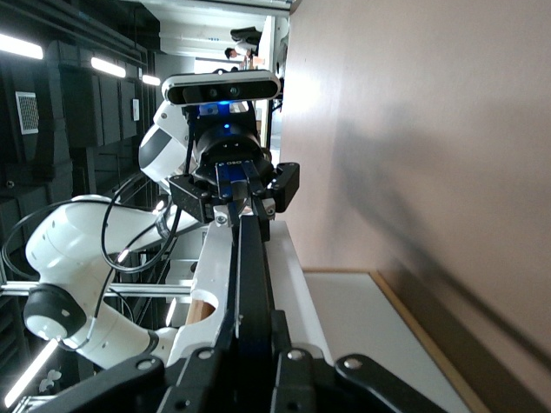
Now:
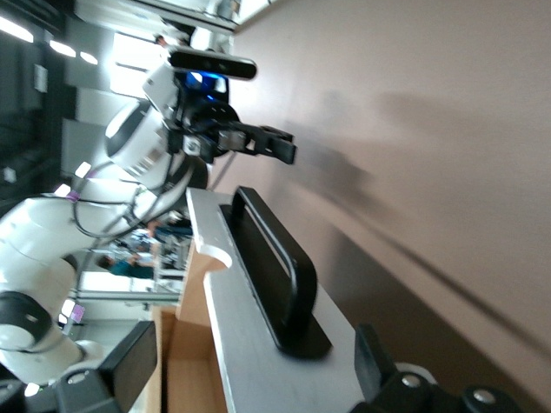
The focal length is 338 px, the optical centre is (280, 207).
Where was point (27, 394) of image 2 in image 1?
on the gripper
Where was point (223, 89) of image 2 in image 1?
moved
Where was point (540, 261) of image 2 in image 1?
out of view
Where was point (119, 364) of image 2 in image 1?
on the gripper
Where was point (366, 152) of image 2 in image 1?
[441, 44]
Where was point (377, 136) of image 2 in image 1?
[455, 13]
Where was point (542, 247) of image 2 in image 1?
out of view
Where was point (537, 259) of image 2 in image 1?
out of view
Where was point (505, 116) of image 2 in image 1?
out of view
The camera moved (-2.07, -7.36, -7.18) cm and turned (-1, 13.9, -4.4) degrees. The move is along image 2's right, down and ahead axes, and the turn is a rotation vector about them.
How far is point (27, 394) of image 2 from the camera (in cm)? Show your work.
Match in image 1: it moves with the camera, so can't triangulate
Estimated depth ≈ 10.6 cm
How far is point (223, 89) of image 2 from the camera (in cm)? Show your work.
Match in image 1: it moved, so can't triangulate
Estimated depth ≈ 40.3 cm
